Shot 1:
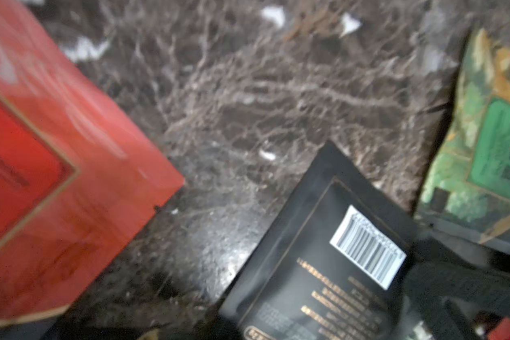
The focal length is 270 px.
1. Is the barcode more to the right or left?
Right.
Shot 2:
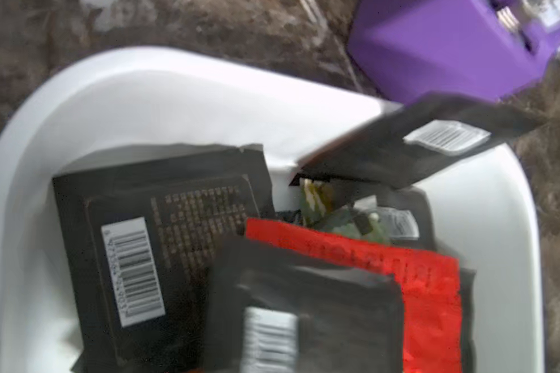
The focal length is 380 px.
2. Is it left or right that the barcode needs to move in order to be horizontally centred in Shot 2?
Right.
